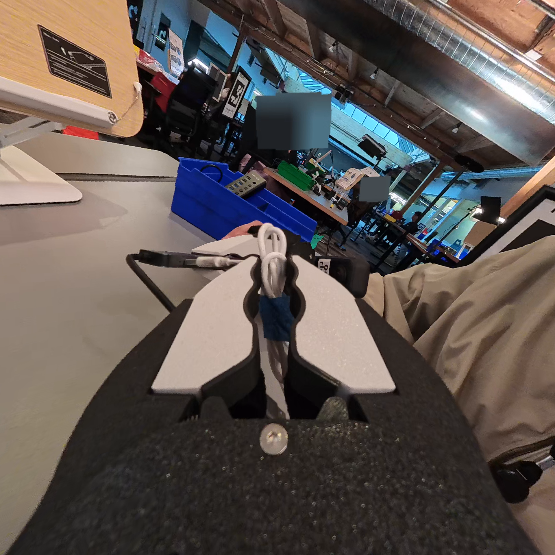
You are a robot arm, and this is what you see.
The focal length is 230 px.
Estimate depth: the spot at pixel column 537, row 183. Reply in plain English.
Answer: Relative to the camera, the spot at pixel column 537, row 183 sits at a depth of 3.15 m.
What is the depth value of the spot at pixel column 531, row 93? Reply in plain English.
Answer: From the lens, the spot at pixel column 531, row 93 is about 2.62 m away.
Compared with the spot at pixel column 469, row 298, is the spot at pixel column 494, row 401 closer to the camera?
Answer: Yes.
Which is at a greater distance from the camera, the spot at pixel column 548, row 76 or the spot at pixel column 164, row 349? Reply in plain English.
Answer: Of the two, the spot at pixel column 548, row 76 and the spot at pixel column 164, row 349, the farther is the spot at pixel column 548, row 76.
